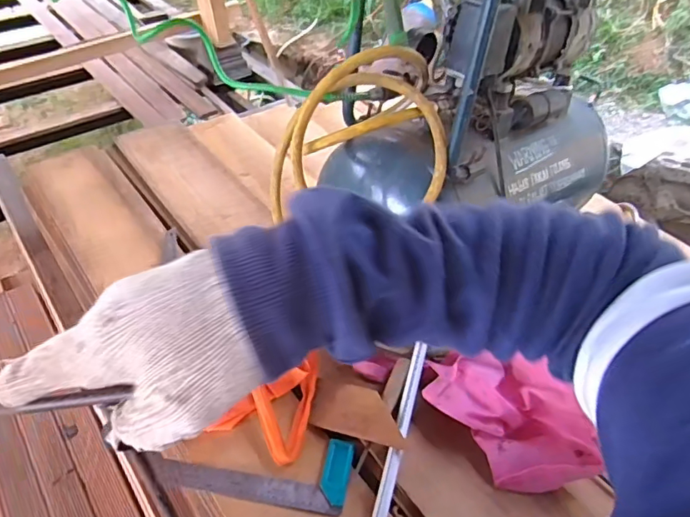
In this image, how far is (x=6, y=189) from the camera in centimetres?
169.3

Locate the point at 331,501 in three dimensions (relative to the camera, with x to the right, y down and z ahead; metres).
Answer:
(-0.020, 0.349, 0.712)

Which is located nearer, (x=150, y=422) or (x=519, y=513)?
(x=150, y=422)

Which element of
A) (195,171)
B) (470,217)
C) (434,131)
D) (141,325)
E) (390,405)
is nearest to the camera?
(141,325)

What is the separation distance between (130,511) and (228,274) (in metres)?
0.96

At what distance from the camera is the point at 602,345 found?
275 mm

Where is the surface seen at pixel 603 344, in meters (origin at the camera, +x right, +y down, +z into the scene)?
(0.142, 0.048, 0.275)

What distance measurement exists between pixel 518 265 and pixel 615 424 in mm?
99

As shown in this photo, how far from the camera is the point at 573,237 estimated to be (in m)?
0.29

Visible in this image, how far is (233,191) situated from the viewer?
4.197ft

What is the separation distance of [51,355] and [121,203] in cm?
110.3

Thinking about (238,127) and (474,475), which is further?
(238,127)

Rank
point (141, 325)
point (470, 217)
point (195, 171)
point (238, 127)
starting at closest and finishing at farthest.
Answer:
point (141, 325) → point (470, 217) → point (195, 171) → point (238, 127)

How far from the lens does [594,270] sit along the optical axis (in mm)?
284

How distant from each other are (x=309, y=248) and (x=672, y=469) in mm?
196

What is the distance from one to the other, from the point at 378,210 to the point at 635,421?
167 millimetres

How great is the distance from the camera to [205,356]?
23.4cm

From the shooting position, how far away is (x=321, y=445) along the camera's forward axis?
765 millimetres

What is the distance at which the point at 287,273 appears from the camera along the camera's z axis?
23.8 cm

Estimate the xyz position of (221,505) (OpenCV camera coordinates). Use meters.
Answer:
(-0.179, 0.358, 0.725)

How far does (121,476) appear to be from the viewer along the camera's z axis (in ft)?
3.34

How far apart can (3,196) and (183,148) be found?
69.0cm
